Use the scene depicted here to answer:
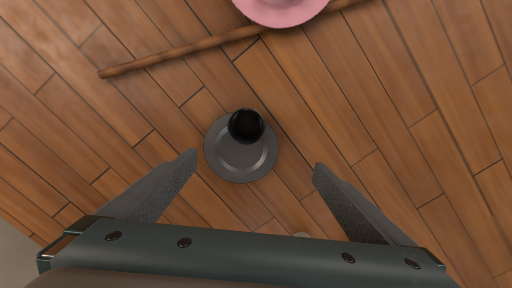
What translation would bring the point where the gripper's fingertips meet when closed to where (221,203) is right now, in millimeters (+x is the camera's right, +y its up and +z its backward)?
(-70, -97, -172)

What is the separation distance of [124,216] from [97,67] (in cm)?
33.7

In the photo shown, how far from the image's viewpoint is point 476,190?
37.6cm

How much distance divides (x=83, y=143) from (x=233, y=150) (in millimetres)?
275

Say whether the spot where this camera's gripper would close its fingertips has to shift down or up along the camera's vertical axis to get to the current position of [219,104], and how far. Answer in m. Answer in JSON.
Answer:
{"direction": "up", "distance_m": 0.093}

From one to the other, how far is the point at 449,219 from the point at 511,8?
38.4cm

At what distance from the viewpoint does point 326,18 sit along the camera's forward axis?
29.3 centimetres

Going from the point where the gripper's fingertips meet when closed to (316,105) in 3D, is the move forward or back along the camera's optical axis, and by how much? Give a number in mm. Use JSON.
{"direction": "forward", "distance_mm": 122}

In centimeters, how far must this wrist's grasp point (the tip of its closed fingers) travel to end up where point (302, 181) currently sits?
19.1

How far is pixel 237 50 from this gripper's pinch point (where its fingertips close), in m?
0.203

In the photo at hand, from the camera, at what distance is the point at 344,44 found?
30.3 centimetres

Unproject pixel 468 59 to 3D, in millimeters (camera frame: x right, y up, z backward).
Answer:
(353, 140, -311)

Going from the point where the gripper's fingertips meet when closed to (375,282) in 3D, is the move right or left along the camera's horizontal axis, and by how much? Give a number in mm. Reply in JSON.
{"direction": "right", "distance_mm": 38}

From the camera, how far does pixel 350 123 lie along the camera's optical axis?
33.8 centimetres

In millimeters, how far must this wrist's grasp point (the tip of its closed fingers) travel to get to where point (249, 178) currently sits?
153

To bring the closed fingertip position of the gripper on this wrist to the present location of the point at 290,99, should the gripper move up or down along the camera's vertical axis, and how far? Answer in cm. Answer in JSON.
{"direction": "up", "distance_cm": 10.1}

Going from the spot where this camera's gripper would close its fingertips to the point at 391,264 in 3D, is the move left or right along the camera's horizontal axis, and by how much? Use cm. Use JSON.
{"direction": "right", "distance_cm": 4.8}

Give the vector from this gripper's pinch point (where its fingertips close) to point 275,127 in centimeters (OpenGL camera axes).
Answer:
(3.5, 5.4, -13.2)

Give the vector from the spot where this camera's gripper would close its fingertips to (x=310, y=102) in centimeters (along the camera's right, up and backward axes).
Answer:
(9.5, 9.6, -12.0)

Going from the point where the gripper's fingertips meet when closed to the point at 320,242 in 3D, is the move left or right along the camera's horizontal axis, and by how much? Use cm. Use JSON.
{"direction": "right", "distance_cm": 2.5}
